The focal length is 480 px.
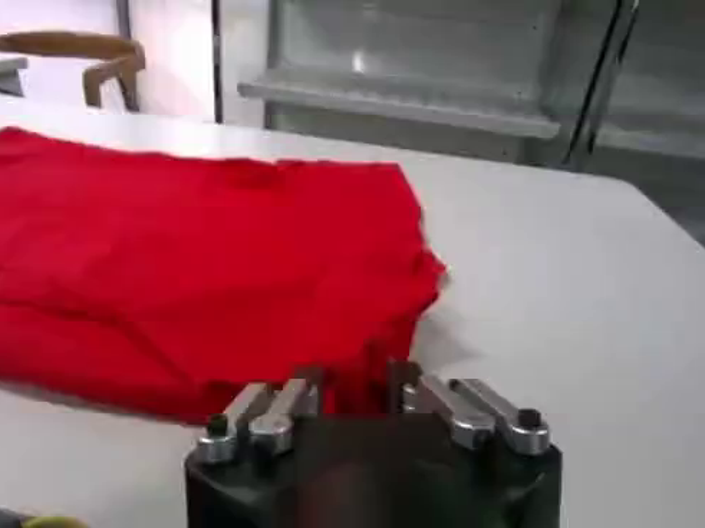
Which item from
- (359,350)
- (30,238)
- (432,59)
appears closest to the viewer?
(359,350)

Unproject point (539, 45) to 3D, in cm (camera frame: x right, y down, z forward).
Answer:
(59.0, -69.1, 151.4)

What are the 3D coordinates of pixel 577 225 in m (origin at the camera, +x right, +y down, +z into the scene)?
(0.236, -0.040, 0.501)

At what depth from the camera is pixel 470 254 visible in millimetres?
412

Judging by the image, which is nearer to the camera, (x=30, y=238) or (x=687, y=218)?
(x=30, y=238)

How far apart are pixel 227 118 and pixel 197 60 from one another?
787 millimetres

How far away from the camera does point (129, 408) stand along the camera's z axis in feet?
0.75

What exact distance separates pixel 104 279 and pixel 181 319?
68 mm

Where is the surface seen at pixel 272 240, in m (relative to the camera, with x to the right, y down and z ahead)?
(-0.065, -0.019, 0.383)

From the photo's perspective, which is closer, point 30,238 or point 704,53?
point 30,238

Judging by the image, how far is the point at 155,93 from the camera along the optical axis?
2.05m

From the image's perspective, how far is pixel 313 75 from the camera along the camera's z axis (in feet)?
5.13

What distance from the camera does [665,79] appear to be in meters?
1.36

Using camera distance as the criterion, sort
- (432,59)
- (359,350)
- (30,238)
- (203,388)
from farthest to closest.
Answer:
1. (432,59)
2. (30,238)
3. (359,350)
4. (203,388)

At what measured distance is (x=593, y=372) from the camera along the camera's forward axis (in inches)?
11.35

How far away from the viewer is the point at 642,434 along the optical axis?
9.75 inches

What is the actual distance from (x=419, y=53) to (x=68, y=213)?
1431 mm

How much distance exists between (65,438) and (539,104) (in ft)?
5.30

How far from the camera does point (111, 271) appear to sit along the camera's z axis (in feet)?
1.03

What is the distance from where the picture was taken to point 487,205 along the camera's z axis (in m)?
0.52

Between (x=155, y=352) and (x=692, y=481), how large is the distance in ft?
0.91

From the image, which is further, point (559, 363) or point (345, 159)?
point (345, 159)

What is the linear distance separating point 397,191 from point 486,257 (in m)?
0.13
